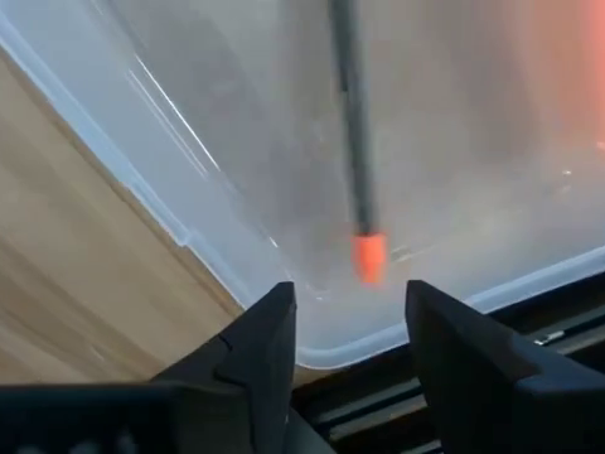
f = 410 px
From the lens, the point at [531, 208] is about 16.6 cm away.
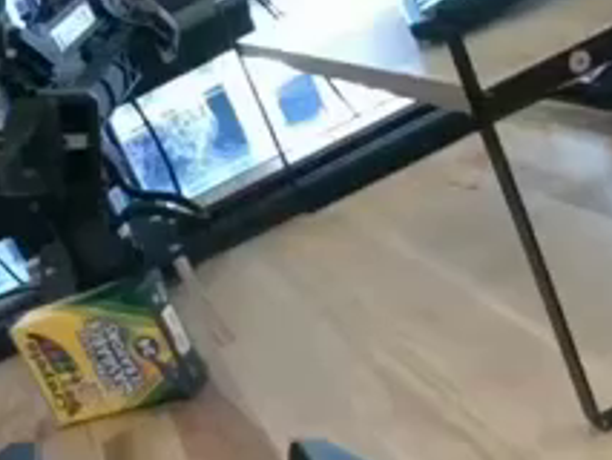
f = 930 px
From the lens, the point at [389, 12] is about 54.1 cm away.
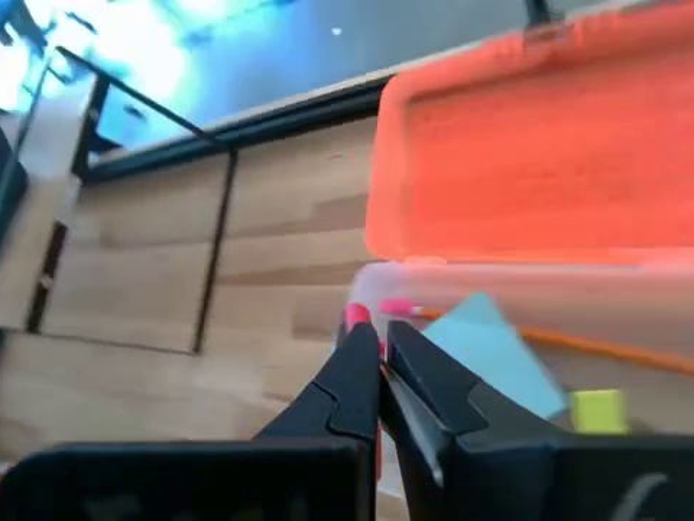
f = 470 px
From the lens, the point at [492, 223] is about 30.5 cm away.
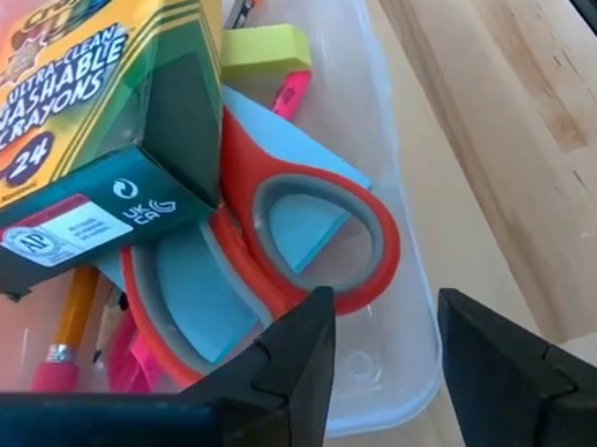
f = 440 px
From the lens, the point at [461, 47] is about 19.8 cm away.
